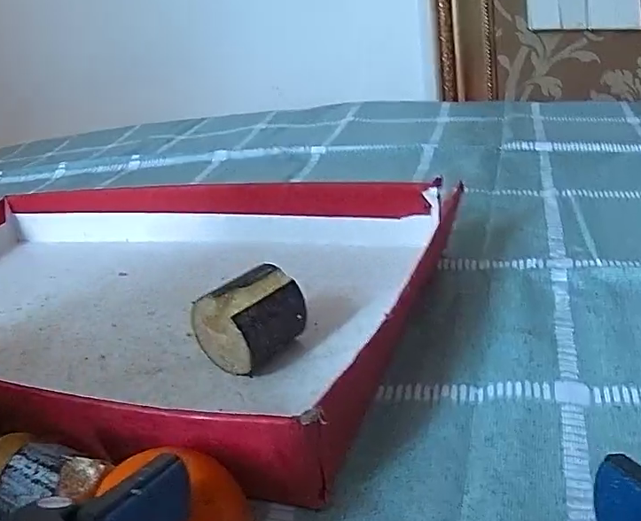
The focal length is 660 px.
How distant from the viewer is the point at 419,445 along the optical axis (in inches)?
8.30

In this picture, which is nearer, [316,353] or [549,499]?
[549,499]

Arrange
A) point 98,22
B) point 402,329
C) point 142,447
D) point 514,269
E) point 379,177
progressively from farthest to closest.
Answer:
point 98,22
point 379,177
point 514,269
point 402,329
point 142,447

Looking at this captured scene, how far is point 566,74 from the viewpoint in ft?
2.840

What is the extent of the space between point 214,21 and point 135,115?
0.616ft

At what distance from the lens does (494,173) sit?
0.448 meters

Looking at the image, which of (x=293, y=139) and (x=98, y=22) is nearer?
(x=293, y=139)

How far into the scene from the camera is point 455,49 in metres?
0.847

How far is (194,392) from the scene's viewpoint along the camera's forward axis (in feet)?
0.834

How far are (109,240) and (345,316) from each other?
0.654 feet

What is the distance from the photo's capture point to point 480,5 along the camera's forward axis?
82.5 centimetres

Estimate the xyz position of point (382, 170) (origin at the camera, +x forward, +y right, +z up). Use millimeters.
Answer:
(487, 45, 67)

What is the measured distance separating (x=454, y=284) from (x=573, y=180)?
16.4 centimetres

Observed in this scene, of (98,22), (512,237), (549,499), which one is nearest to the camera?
(549,499)

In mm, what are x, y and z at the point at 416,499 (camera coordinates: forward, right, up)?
(189, 28, -72)

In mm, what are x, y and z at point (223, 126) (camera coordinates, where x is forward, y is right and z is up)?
(697, -105, 144)

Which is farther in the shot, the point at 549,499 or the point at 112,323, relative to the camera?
the point at 112,323

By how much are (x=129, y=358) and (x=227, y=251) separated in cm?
10.6

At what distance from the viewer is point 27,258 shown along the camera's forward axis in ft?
1.368

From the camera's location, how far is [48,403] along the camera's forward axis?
207mm

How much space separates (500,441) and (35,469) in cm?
14.6

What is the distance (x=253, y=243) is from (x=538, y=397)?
0.201 meters

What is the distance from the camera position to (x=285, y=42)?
938 millimetres
